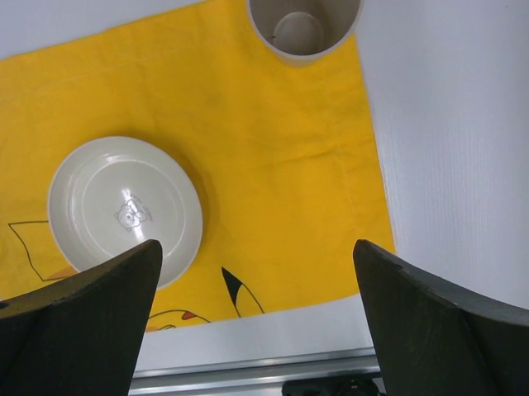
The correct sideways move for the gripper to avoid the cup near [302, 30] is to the left.
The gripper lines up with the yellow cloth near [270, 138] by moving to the right.
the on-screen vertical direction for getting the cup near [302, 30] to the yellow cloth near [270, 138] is down
